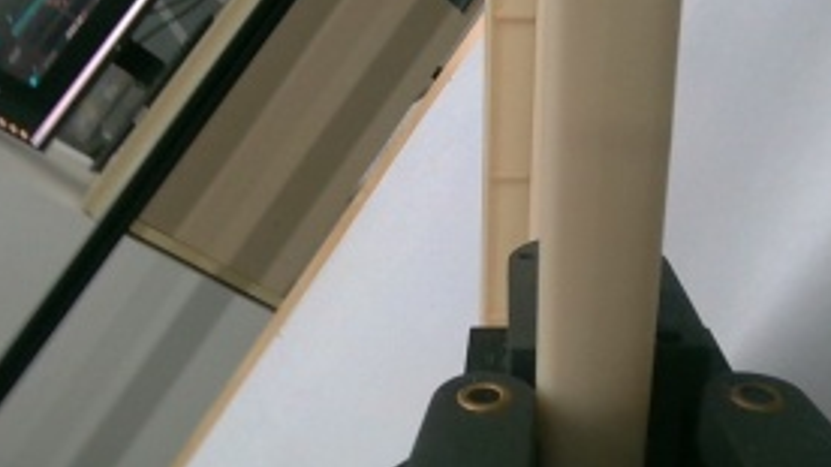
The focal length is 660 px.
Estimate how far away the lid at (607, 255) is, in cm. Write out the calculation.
Real span ≈ 1.3 cm
Edge pixels: (539, 253), (660, 257)
Apparent span = √((660 - 539)² + (257 - 253)²) = 121 px
Depth = focal length · real span / apparent span = 660 · 1.3 / 121 = 7.1 cm
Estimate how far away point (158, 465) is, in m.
1.39
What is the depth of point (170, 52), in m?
1.76
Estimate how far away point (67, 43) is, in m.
1.50
